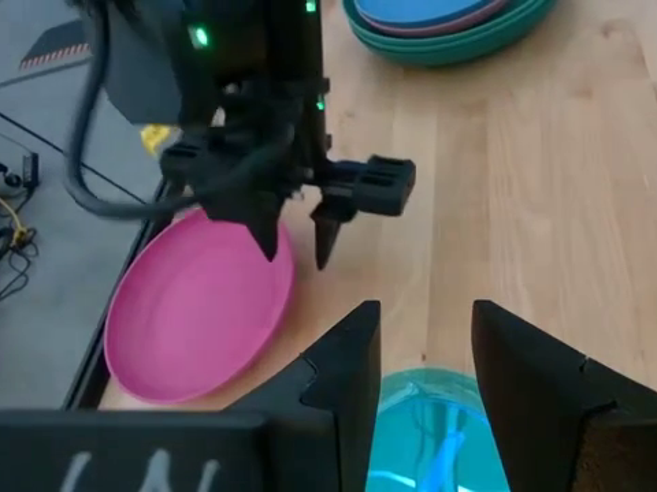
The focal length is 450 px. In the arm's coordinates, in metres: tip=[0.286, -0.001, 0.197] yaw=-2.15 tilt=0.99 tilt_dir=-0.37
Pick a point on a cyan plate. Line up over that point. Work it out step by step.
Cyan plate: at (423, 431)
Going straight down, the gripper lands at: (500, 463)
Gap right in the picture ≈ -0.048 m
Gap up in the picture ≈ 0.021 m
Picture right, in the arm's axes = (cos(yaw), sin(yaw)) = (cos(-2.15), sin(-2.15)) = (-0.547, -0.837)
Picture up, in the arm's axes = (-sin(yaw), cos(yaw)) = (0.837, -0.547)
Move = gap right * picture right + gap up * picture up = -0.048 * (-0.547, -0.837) + 0.021 * (0.837, -0.547) = (0.044, 0.029) m
New position = tip + move = (0.286, -0.001) + (0.044, 0.029) = (0.330, 0.028) m
Distance to move = sqrt(0.044^2 + 0.029^2) = 0.053 m
Already lined up (within 0.02 m)? 0.053 >= 0.02, so no
